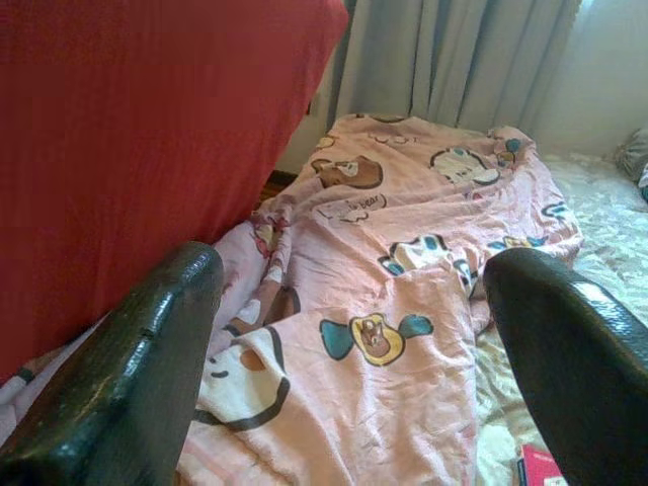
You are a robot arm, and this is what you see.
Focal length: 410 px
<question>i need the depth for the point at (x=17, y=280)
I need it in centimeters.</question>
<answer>30.0 cm</answer>
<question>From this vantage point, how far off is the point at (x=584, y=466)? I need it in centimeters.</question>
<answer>6.8 cm</answer>
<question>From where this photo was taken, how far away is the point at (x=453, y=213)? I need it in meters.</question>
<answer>0.832 m</answer>
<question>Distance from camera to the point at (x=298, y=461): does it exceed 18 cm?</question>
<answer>yes</answer>
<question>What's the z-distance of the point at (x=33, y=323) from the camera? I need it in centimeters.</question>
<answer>35.0 cm</answer>
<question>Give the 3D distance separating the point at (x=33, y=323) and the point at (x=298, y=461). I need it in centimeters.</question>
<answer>26.0 cm</answer>
